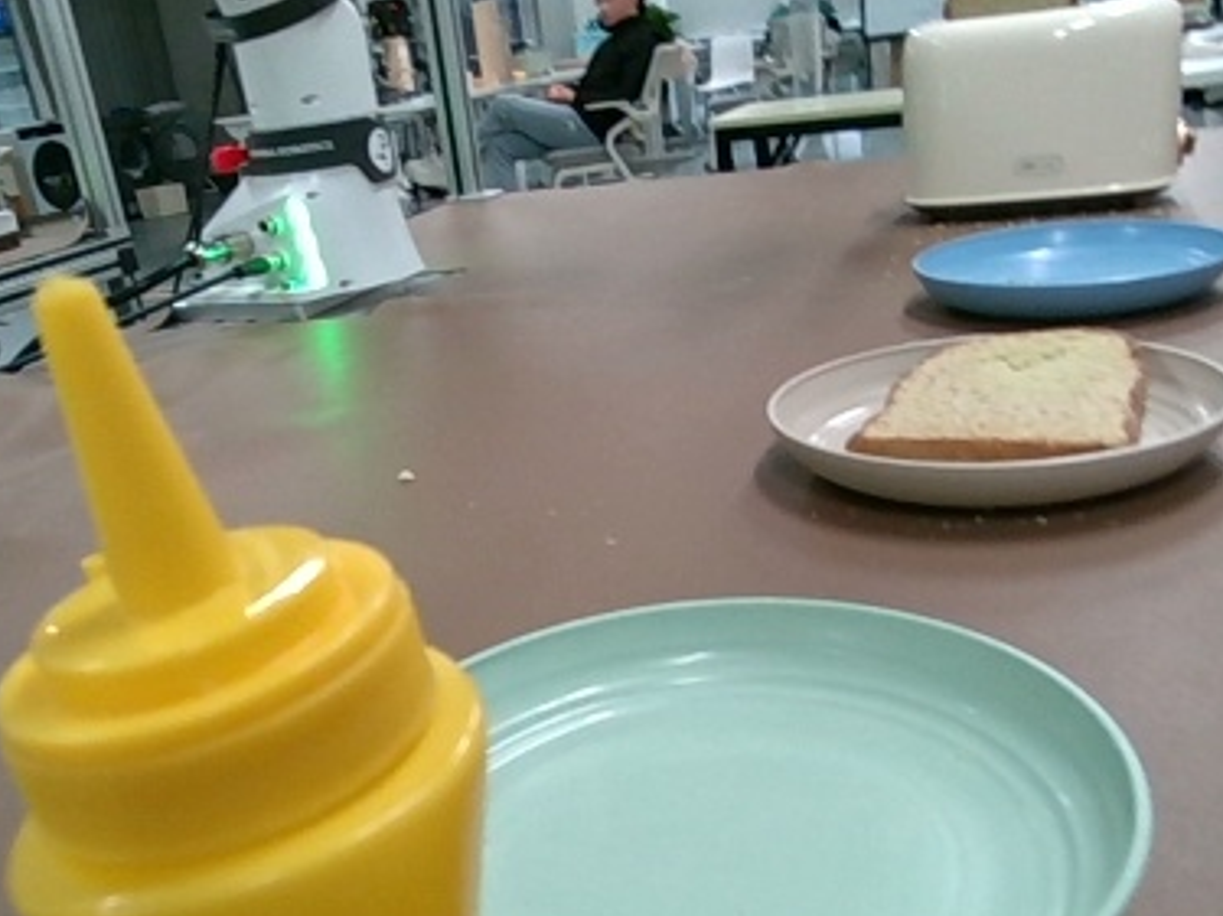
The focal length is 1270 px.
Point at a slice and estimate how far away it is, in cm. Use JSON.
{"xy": [1015, 396], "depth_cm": 55.5}
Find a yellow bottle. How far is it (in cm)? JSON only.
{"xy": [239, 738], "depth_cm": 7.6}
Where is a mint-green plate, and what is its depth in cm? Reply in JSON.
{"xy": [856, 813], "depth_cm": 31.7}
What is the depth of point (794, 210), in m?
1.275
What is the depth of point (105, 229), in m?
2.040
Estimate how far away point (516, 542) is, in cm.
53.0
